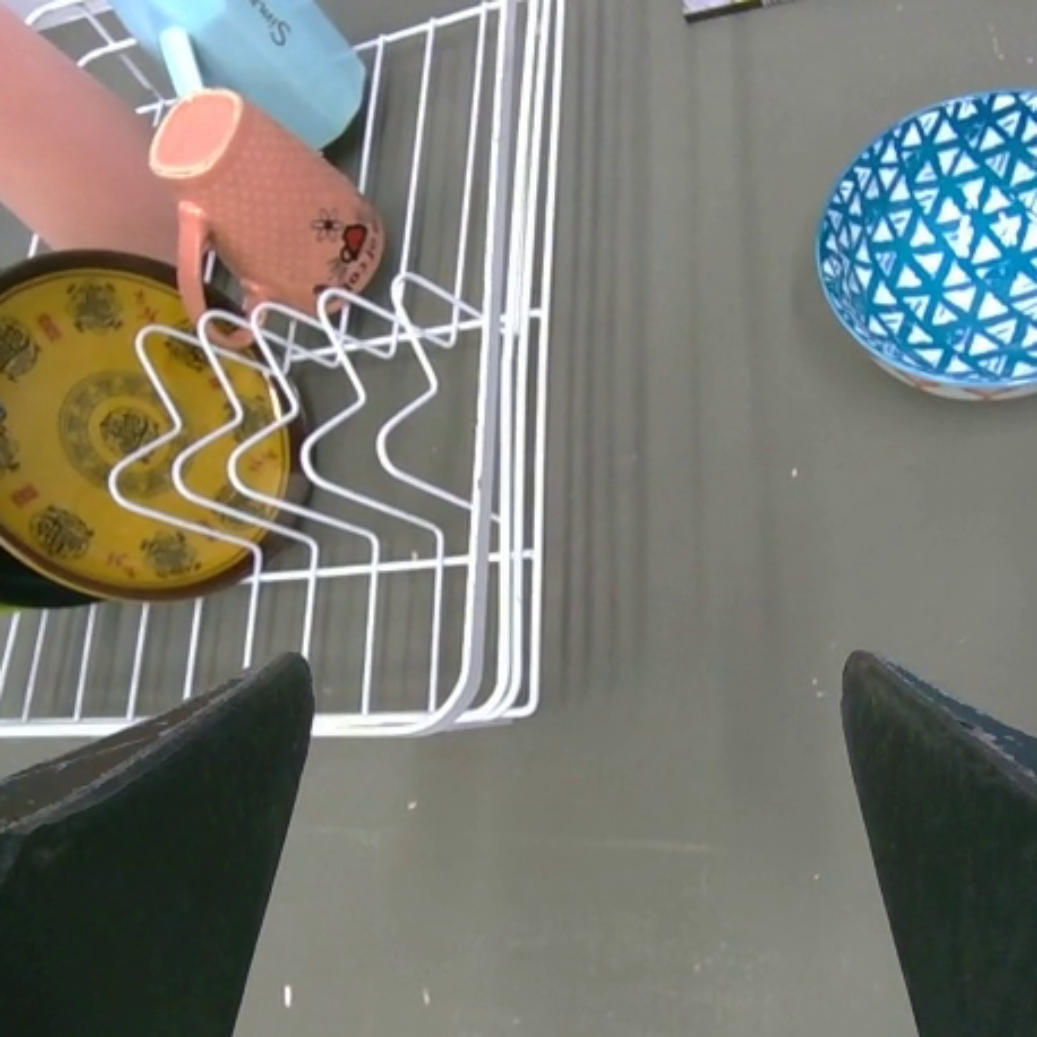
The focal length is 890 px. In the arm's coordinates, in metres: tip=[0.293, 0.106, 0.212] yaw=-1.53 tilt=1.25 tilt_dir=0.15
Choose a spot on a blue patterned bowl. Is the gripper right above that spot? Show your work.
Blue patterned bowl: pixel (1001, 238)
Spot straight below the gripper: (745, 789)
Offset right in the image ≈ 0.115 m
Offset up in the image ≈ 0.202 m
Image right, in the arm's axes = (cos(yaw), sin(yaw)) = (cos(-1.53), sin(-1.53)) = (0.041, -0.999)
Image up, in the arm's axes = (-sin(yaw), cos(yaw)) = (0.999, 0.041)
Move = offset right * image right + offset up * image up = 0.115 * (0.041, -0.999) + 0.202 * (0.999, 0.041) = (0.207, -0.107) m
Target = tip + move = (0.293, 0.106) + (0.207, -0.107) = (0.500, -0.001) m
Distance to move = sqrt(0.207^2 + (-0.107)^2) = 0.233 m
Lined up (within 0.02 m)? 0.233 >= 0.02, so no
